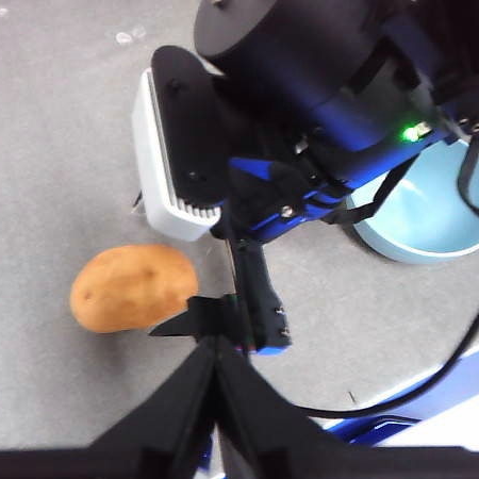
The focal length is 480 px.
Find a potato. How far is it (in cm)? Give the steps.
Location: (132, 286)
Opposite edges: (70, 294), (197, 279)
Size in the image = sqrt((197 - 70)**2 + (294 - 279)**2) = 128 px
True size ~ 9.0 cm
Distance = focal length * true size / size in the image = 480 * 9.0 / 128 = 33.8 cm
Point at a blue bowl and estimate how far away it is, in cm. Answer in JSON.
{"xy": [423, 226], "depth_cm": 42.3}
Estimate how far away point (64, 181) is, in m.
0.434
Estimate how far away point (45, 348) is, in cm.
37.1
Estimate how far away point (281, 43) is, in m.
0.153
